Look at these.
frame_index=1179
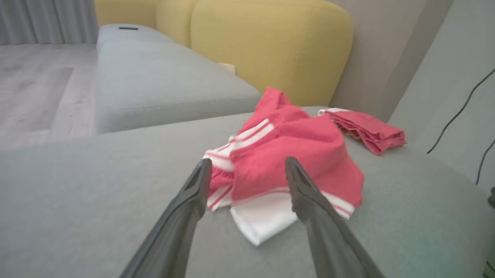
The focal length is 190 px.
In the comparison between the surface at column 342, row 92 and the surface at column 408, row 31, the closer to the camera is the surface at column 408, row 31.
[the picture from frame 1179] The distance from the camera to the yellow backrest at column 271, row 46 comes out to 72.3 cm.
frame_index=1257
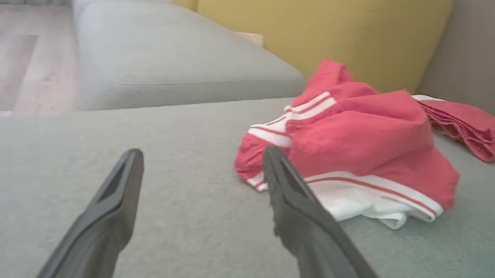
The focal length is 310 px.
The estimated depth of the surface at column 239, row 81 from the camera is 74.0 cm.
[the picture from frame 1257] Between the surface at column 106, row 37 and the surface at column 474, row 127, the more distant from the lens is the surface at column 106, row 37.
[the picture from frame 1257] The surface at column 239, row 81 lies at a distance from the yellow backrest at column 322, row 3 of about 33.0 cm.
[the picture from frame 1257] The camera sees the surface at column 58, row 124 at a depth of 36.3 cm.
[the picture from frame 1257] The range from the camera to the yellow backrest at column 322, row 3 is 84.6 cm.
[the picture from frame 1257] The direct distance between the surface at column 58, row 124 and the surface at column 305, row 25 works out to 74.4 cm.
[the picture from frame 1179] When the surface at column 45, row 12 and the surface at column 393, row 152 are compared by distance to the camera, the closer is the surface at column 393, row 152.
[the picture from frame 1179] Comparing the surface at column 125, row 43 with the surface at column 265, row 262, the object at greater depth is the surface at column 125, row 43.
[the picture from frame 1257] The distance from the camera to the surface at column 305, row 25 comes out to 90.6 cm.
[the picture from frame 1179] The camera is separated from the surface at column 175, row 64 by 79.9 cm.
